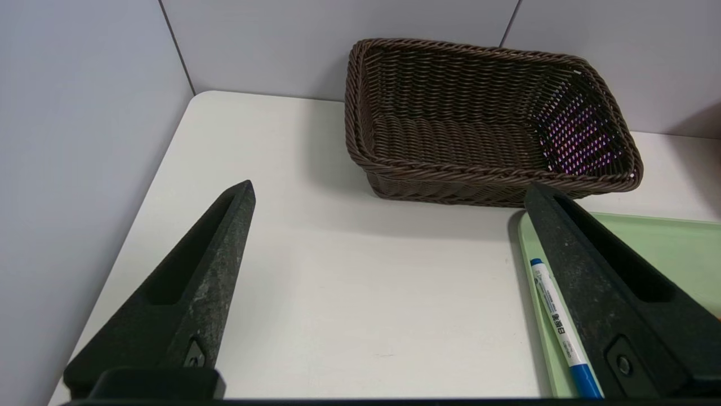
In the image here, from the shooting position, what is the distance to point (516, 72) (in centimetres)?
44.9

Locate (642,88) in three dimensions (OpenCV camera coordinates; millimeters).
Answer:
(378, -148, 476)

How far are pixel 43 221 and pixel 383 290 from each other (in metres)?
0.30

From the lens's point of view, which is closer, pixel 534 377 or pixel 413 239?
pixel 534 377

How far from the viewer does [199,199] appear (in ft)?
1.36

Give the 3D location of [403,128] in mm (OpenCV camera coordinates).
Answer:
(62, -96, 486)

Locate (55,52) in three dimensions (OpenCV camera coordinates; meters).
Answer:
(-0.238, -0.117, 0.284)

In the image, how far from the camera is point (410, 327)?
0.35 m

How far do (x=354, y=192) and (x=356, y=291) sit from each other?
0.405 ft

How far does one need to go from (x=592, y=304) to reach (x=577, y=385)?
31.2cm

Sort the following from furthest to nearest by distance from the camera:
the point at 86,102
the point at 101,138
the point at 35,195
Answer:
the point at 101,138, the point at 86,102, the point at 35,195

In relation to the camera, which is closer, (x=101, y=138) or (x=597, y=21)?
(x=101, y=138)

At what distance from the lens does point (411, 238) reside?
0.41 metres

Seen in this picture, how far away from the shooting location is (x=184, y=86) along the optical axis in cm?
49.7

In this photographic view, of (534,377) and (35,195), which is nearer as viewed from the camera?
(35,195)

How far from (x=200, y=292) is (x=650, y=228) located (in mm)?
526

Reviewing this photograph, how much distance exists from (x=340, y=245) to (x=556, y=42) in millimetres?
350

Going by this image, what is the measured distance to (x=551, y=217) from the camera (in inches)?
4.12

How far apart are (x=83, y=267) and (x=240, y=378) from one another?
0.599 feet

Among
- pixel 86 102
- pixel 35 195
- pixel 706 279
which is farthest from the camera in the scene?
pixel 706 279

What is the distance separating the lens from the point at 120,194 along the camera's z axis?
0.38 m

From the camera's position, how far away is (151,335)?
6.6 cm

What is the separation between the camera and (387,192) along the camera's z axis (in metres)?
0.41
